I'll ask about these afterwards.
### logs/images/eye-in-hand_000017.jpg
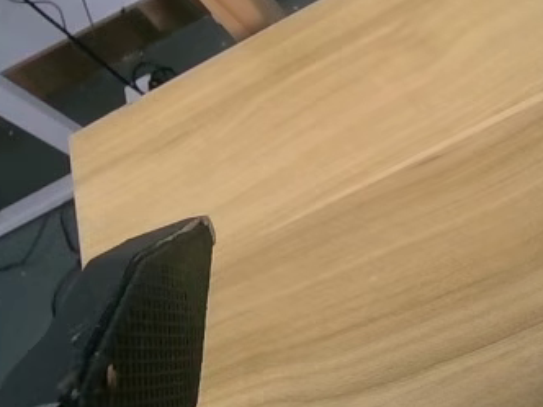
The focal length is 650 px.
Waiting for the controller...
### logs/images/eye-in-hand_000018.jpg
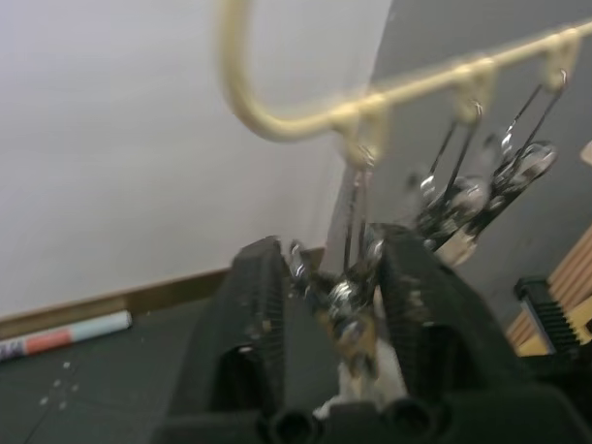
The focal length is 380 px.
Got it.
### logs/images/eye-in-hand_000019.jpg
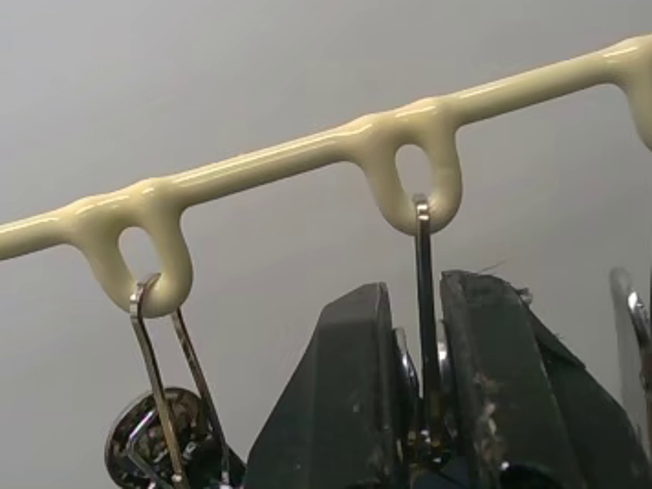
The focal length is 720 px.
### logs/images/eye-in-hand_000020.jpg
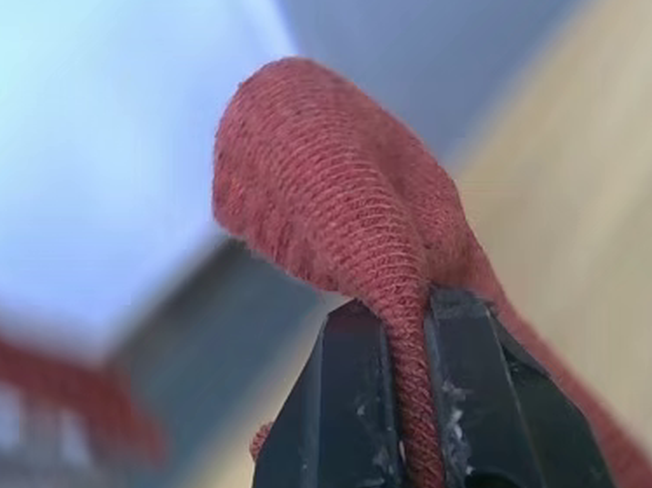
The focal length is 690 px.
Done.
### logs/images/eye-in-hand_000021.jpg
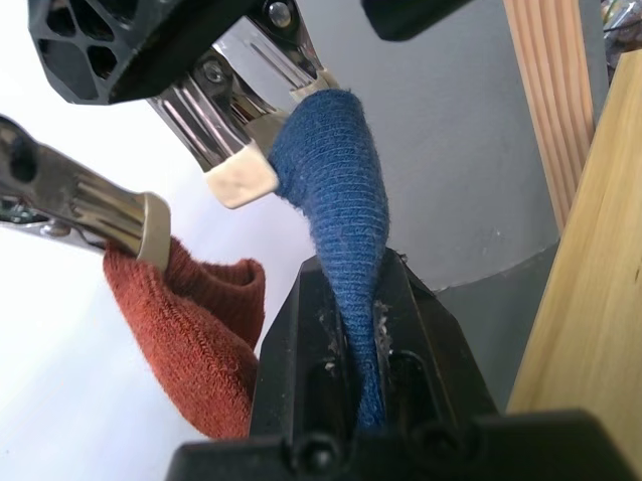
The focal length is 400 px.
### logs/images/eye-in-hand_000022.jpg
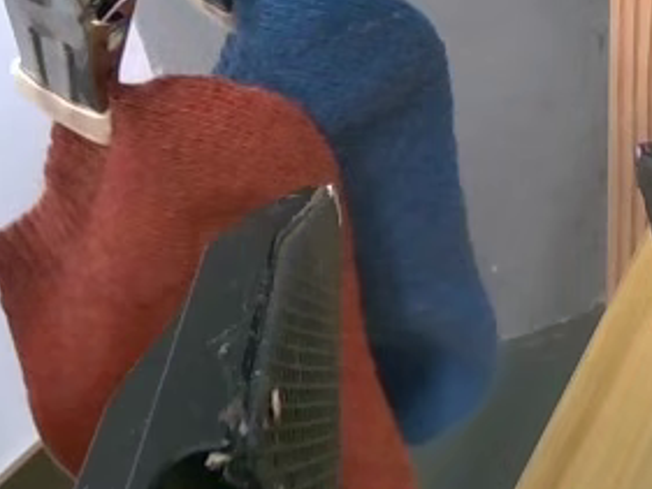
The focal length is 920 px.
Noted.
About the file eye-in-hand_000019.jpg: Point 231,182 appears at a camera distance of 11.3 cm.
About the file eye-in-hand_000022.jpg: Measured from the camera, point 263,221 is 9.2 cm away.
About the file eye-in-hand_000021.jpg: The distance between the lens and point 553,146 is 33.2 cm.
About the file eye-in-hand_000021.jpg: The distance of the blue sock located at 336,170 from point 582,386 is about 17.9 cm.
